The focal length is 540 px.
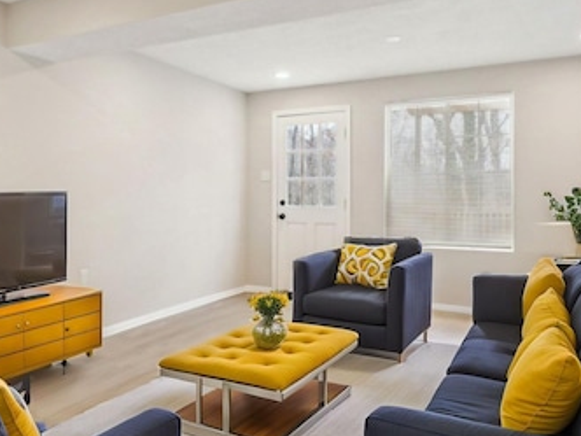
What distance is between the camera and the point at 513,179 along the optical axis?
551 cm

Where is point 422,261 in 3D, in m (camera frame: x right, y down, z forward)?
(1.02, 0.34, 4.36)

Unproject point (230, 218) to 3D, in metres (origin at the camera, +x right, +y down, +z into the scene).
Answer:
(-0.73, 0.00, 6.45)

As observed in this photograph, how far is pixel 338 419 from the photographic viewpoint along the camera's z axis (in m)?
2.97

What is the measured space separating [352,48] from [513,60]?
65.8 inches

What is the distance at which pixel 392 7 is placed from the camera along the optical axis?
3820 millimetres

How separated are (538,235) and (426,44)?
215 centimetres

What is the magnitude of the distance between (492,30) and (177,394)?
360 centimetres

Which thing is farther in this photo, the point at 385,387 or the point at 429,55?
the point at 429,55

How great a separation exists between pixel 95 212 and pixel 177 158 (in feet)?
4.13

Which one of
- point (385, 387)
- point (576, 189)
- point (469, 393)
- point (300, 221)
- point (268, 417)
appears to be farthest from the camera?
point (300, 221)

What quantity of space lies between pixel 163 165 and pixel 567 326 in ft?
13.1

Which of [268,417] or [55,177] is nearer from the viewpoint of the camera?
[268,417]

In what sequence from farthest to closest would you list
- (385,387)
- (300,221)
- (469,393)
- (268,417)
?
(300,221) > (385,387) > (268,417) > (469,393)

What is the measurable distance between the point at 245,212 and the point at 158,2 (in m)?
3.87

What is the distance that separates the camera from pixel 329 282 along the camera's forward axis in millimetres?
4637

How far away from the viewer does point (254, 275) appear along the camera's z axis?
6761 millimetres

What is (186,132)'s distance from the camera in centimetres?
562

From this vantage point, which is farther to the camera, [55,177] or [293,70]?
[293,70]

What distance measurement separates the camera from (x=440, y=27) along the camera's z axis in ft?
14.0

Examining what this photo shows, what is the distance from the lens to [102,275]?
14.8 feet

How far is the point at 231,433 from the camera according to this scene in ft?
8.70

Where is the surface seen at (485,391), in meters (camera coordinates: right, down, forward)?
(0.80, 0.72, 2.32)
